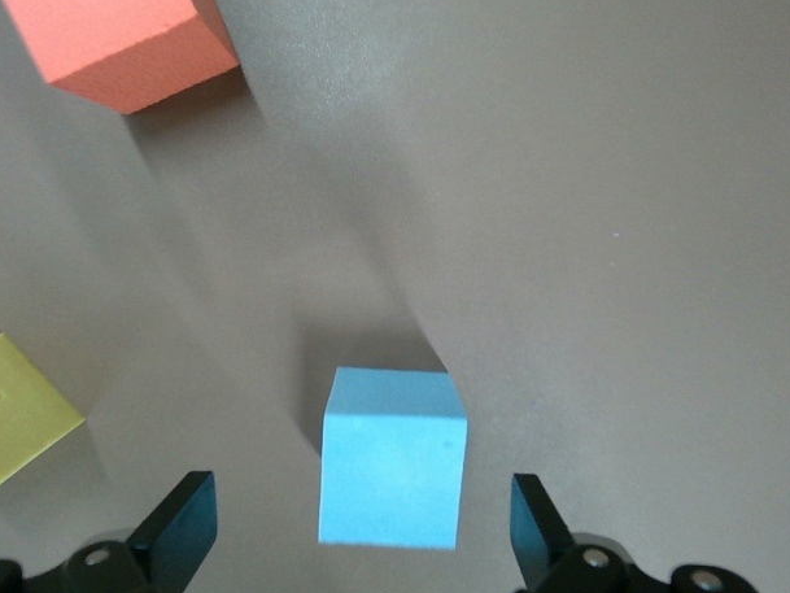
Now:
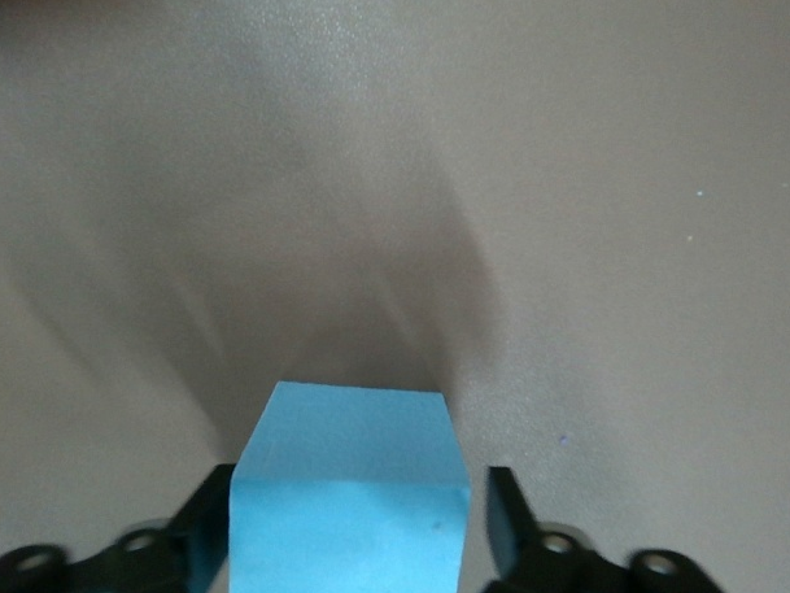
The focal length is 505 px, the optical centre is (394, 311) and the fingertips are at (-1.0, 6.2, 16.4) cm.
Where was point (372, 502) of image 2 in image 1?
[408, 430]
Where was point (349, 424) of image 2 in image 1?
[389, 390]
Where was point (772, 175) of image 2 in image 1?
[663, 222]
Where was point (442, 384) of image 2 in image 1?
[448, 367]
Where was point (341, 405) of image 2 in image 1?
[383, 379]
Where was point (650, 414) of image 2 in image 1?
[594, 386]
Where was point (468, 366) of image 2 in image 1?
[466, 355]
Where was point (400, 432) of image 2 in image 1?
[422, 394]
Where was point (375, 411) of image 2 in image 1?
[405, 382]
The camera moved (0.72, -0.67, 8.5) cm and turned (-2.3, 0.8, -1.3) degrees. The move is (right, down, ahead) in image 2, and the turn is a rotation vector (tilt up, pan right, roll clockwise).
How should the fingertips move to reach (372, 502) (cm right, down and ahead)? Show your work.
In image 1: (408, 430)
Lens distortion: small
Without the rotation = (408, 430) rotated by (2.3, -0.8, 1.3) degrees = (398, 409)
Parallax in y = 409 - 502 = -93 px
Pixels from centre = 409 - 311 = 98 px
Depth = (focal length * move down - pixels from centre * move ahead) / parallax = (505 * (-0.67) - 98 * 8.5) / (-93) = (-338.35 - 833) / (-93) = -1171.35 / (-93) = 12.6 cm
Right of the camera = (x - centre x) * depth / focal length = (372 - 394) * 12.6 / 505 = -0.5 cm
Down from the camera = (y - centre y) * depth / focal length = (502 - 311) * 12.6 / 505 = 4.8 cm
From the fingertips = (right, down, depth) - fingertips = (-0.5, 4.8, 12.6) - (-1.0, 6.2, 16.4) = (0.5, -1.4, -3.8) cm
Would closing now pinch that exact spot? maybe
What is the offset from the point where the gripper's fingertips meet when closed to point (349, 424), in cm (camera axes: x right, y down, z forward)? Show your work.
In image 1: (389, 390)
Lens distortion: small
Without the rotation = (389, 390) rotated by (2.3, -0.8, 1.3) degrees = (380, 369)
Parallax in y = 369 - 424 = -55 px
Pixels from centre = 369 - 311 = 58 px
Depth = (focal length * move down - pixels from centre * move ahead) / parallax = (505 * (-0.67) - 58 * 8.5) / (-55) = (-338.35 - 493) / (-55) = -831.35 / (-55) = 15.1 cm
Right of the camera = (x - centre x) * depth / focal length = (349 - 394) * 15.1 / 505 = -1.3 cm
Down from the camera = (y - centre y) * depth / focal length = (424 - 311) * 15.1 / 505 = 3.4 cm
From the fingertips = (right, down, depth) - fingertips = (-1.3, 3.4, 15.1) - (-1.0, 6.2, 16.4) = (-0.3, -2.8, -1.3) cm
Would closing now pinch that exact spot? no
